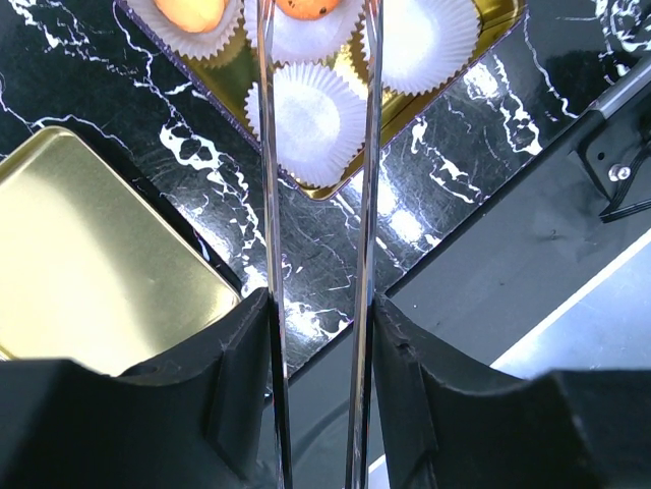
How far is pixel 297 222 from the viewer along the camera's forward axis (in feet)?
0.973

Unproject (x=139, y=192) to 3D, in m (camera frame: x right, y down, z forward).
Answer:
(-0.130, -0.039, 0.273)

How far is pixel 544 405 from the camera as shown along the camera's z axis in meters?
0.039

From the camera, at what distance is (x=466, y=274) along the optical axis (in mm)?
328

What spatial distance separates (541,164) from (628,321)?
0.608ft

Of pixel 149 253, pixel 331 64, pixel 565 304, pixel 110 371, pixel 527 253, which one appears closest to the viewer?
pixel 331 64

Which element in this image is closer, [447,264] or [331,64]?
[331,64]

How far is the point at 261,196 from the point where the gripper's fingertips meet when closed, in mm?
155

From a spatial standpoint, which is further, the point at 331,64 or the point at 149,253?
the point at 149,253

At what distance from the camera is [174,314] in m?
0.302

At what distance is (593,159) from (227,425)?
0.337 meters

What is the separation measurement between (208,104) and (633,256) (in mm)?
374

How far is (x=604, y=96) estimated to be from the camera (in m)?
0.300

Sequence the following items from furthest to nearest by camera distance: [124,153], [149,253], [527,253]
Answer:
[527,253] > [149,253] > [124,153]

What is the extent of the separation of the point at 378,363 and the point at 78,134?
24.5cm

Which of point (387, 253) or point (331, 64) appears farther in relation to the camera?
point (387, 253)

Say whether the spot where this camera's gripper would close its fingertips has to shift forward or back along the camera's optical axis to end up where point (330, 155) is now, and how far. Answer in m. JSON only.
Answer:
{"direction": "forward", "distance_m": 0.102}

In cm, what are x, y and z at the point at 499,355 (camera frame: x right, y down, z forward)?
(15.7, 9.7, 35.7)

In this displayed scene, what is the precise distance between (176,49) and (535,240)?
0.978 ft

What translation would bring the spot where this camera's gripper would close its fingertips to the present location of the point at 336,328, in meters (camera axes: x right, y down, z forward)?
(0.009, 0.047, 0.179)

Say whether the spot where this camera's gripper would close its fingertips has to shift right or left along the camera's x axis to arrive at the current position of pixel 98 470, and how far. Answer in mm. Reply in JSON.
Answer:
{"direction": "left", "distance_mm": 23}

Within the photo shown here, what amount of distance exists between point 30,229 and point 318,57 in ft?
0.741

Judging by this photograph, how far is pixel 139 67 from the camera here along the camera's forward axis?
0.823 ft

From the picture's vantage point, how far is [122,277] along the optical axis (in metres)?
0.288

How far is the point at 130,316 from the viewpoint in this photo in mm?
298

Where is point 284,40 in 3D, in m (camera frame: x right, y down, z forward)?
(-0.026, -0.128, 0.242)

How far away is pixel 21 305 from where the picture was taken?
285 millimetres
